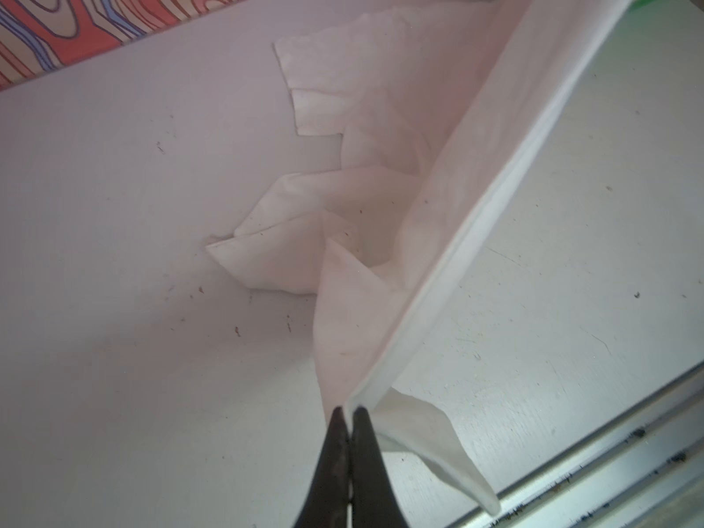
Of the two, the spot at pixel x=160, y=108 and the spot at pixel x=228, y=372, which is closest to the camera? The spot at pixel x=228, y=372.
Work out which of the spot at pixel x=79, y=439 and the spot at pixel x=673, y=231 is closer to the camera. The spot at pixel x=79, y=439.
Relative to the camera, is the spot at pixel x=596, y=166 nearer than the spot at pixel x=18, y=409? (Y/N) N.
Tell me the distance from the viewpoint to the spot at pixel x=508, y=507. 270 mm.
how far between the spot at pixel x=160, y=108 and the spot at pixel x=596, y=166 585 mm.
